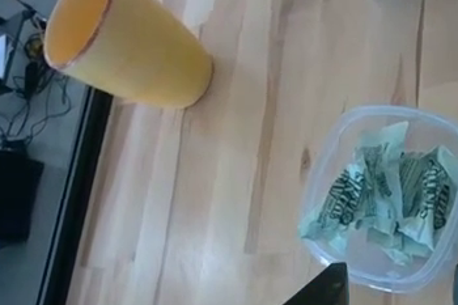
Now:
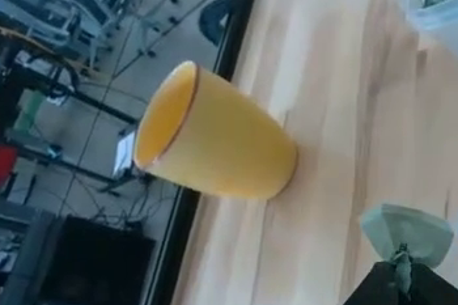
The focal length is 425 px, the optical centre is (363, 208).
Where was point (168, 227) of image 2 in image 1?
[78, 134]
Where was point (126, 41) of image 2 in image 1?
out of view
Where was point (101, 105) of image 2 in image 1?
out of view
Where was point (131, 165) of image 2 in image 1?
[4, 75]
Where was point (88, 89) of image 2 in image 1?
out of view
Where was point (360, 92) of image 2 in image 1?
[273, 11]
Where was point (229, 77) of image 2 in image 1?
out of view
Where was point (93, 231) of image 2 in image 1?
out of view
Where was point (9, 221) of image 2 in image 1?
out of view
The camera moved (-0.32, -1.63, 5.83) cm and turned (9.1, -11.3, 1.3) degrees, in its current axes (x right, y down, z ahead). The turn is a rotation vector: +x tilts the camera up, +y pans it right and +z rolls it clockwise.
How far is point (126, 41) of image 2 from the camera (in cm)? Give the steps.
Match in image 1: out of view, so can't triangulate
Depth ~ 403.9 cm
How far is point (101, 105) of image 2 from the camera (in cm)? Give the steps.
Match in image 1: out of view, so can't triangulate
Depth ~ 347.5 cm
